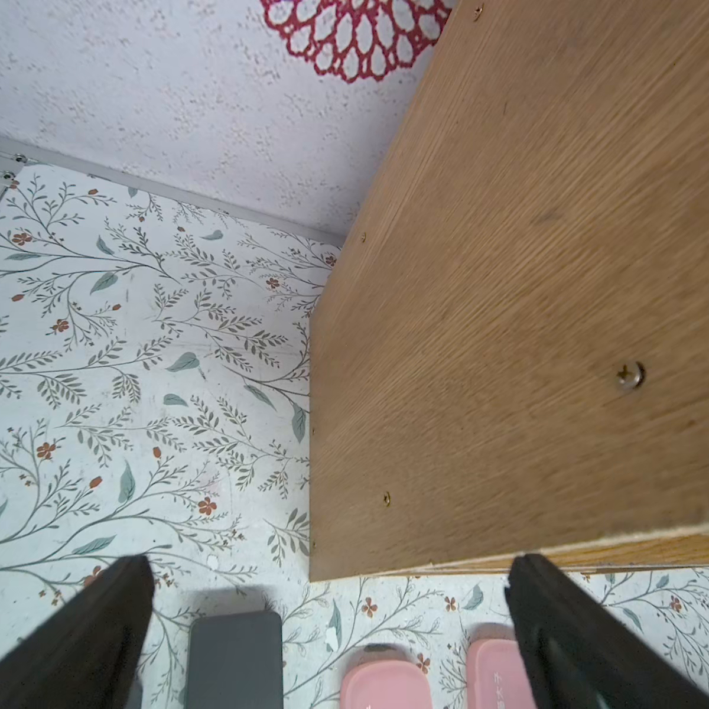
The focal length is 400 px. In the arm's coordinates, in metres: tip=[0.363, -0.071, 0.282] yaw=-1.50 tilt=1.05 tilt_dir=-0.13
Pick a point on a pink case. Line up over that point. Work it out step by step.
Pink case: pixel (386, 683)
Spot straight below the gripper: (232, 598)
Gap right in the image ~ 0.129 m
Gap up in the image ~ -0.056 m
Image right, in the arm's axes = (cos(yaw), sin(yaw)) = (cos(-1.50), sin(-1.50)) = (0.071, -0.997)
Image up, in the arm's axes = (-sin(yaw), cos(yaw)) = (0.997, 0.071)
Move = gap right * image right + gap up * image up = 0.129 * (0.071, -0.997) + (-0.056) * (0.997, 0.071) = (-0.047, -0.133) m
Target = tip + move = (0.363, -0.071) + (-0.047, -0.133) = (0.316, -0.204) m
Distance to move = sqrt((-0.047)**2 + (-0.133)**2) = 0.141 m
Lined up to begin with (within 0.02 m)? 0.141 >= 0.02, so no
